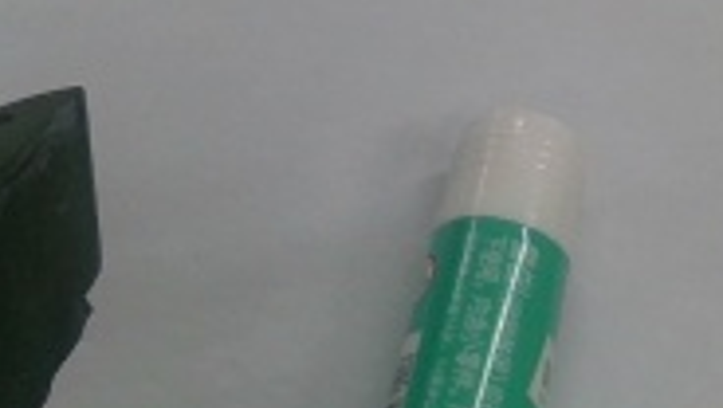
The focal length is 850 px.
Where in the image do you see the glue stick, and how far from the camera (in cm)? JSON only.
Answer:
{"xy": [473, 358], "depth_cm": 13.7}

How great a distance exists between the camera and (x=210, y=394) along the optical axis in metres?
0.150

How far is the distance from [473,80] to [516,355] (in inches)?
3.00

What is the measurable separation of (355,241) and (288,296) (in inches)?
0.70

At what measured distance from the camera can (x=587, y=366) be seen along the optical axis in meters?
0.168

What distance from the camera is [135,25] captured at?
182 millimetres

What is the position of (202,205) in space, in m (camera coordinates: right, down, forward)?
(-0.031, 0.000, 0.166)

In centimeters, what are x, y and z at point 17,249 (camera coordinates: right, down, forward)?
(-3.2, 0.4, 7.9)

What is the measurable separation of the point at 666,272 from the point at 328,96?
0.263 ft

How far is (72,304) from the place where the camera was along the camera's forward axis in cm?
9.4

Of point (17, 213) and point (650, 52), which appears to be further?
point (650, 52)

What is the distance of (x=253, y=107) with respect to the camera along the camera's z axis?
178 millimetres

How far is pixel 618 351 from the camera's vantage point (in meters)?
0.170

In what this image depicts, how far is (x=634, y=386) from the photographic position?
0.550 feet

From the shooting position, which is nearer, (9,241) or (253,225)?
(9,241)

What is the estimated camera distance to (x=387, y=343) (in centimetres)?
16.1

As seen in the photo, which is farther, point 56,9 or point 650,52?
point 650,52

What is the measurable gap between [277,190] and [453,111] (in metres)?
0.045
